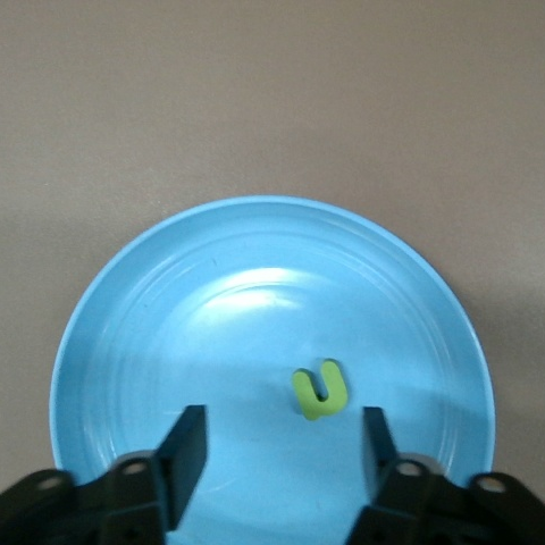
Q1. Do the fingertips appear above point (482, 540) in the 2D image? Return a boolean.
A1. true

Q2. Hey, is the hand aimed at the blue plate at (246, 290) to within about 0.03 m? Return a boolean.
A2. false

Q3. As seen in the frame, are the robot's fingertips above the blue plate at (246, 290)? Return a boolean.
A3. false

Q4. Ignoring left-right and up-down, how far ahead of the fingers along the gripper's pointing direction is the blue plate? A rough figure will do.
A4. ~0.05 m

